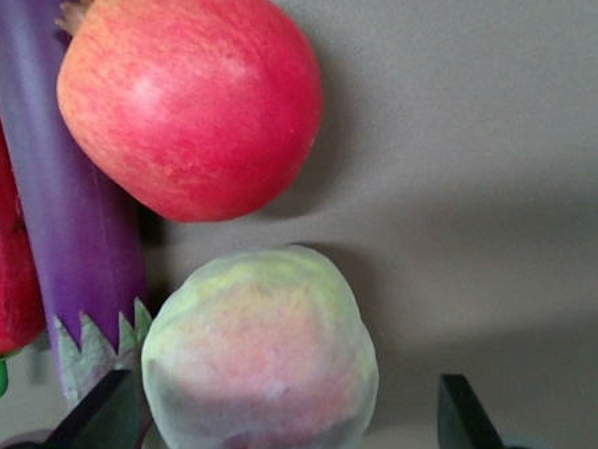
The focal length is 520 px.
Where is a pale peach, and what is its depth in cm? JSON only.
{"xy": [263, 387], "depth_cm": 14.1}
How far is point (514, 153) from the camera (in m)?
0.187
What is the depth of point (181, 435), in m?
0.146
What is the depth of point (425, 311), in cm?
19.7
